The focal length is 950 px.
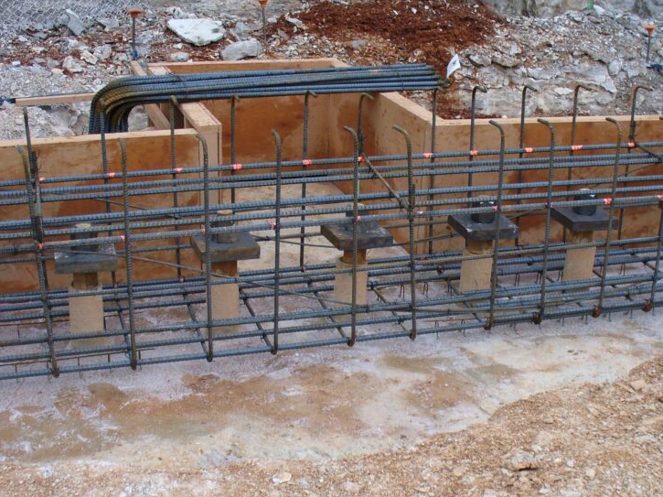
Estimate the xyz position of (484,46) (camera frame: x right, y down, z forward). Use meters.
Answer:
(2.68, -3.55, 16.62)

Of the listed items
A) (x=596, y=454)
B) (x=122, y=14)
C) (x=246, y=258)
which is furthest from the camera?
(x=122, y=14)

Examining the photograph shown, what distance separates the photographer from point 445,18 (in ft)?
56.1

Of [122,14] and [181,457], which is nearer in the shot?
[181,457]

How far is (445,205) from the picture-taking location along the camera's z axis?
8000 mm

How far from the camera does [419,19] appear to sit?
16955mm

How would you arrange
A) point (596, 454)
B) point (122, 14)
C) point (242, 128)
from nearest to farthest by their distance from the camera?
1. point (596, 454)
2. point (242, 128)
3. point (122, 14)

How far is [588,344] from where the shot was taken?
26.1 feet

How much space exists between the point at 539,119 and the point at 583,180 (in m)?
0.93

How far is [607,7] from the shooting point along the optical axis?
1870 cm

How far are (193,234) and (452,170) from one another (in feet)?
7.51

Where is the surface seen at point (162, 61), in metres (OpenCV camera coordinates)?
(-2.61, -2.88, 14.78)

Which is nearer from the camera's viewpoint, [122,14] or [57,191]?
[57,191]

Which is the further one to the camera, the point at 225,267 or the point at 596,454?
the point at 225,267

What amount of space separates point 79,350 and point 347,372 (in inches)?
80.5

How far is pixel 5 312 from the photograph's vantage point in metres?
8.02

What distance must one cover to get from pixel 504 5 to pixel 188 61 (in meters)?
6.99

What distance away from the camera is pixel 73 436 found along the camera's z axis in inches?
257

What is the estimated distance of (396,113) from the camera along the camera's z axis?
9860 millimetres

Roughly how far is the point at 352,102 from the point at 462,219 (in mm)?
3552

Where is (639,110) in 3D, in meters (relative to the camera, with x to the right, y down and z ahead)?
(5.28, -2.37, 16.13)

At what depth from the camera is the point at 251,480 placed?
6.06 metres

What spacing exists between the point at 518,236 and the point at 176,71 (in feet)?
16.8
